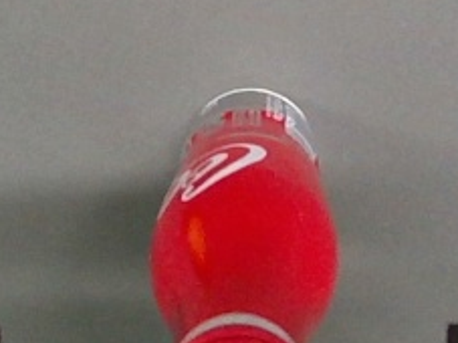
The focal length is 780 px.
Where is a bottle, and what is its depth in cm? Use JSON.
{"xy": [243, 249], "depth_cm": 17.9}
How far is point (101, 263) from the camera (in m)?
0.32
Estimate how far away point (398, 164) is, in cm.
31.6
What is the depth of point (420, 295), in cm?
32.8
